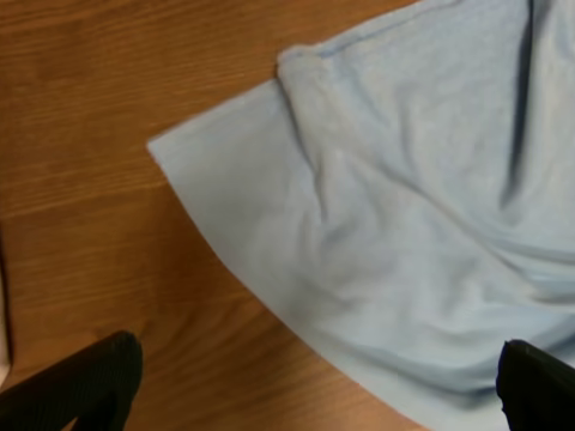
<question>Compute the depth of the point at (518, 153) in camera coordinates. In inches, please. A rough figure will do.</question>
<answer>11in</answer>
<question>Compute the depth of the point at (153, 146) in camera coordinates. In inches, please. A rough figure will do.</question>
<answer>11in</answer>
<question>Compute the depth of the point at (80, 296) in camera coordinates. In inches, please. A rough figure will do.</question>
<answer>11in</answer>
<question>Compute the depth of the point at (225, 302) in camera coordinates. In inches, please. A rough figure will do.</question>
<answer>11in</answer>
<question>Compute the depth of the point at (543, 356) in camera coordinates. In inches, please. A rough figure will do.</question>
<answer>3in</answer>
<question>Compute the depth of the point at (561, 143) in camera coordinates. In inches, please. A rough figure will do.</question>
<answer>11in</answer>
